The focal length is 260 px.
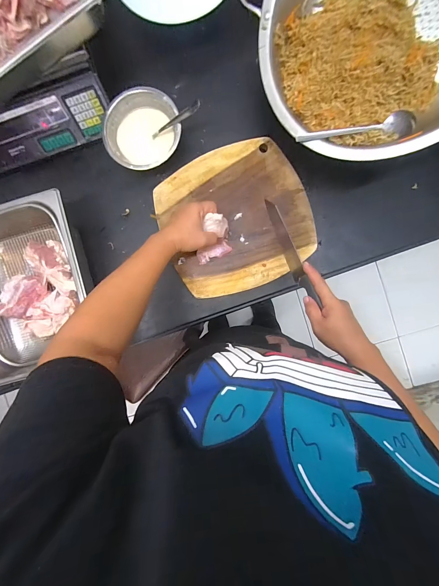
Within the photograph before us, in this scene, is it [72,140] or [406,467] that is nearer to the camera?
[406,467]

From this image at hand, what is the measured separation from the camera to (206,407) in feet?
0.625

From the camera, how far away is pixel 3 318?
0.542 meters

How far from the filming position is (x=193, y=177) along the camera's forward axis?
52.3cm

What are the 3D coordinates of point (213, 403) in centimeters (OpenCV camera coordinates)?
(-0.5, 8.3, 19.3)

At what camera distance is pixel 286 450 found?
18.4 centimetres

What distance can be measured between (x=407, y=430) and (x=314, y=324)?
0.190 meters

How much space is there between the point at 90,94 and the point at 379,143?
0.530 metres

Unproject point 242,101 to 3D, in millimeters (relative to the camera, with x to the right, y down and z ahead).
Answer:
(48, -409, 547)

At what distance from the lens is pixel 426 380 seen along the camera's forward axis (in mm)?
1268

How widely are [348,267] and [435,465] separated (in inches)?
15.98

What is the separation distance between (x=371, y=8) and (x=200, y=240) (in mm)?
468

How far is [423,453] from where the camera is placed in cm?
20.5

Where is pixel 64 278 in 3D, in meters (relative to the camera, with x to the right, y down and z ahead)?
(-0.312, -0.029, 0.517)

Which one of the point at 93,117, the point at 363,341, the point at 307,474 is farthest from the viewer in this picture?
the point at 93,117

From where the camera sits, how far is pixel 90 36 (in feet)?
1.399

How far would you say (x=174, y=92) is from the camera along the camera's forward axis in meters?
0.538

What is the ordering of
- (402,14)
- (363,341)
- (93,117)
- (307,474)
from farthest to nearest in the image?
(93,117) → (402,14) → (363,341) → (307,474)

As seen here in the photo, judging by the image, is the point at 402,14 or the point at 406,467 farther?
the point at 402,14

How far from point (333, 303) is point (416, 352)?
1238 millimetres

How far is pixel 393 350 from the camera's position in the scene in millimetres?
1219

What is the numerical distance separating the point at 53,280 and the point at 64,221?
13.0 centimetres

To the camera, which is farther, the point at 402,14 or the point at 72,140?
the point at 72,140
